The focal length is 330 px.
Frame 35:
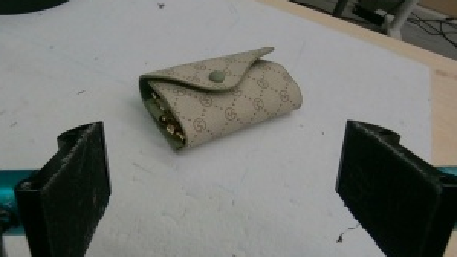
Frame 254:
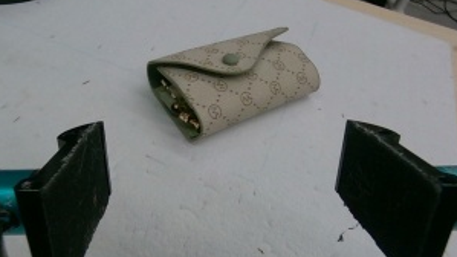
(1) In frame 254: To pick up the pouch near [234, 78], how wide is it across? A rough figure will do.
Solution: The pouch near [234, 78]: about 0.06 m.
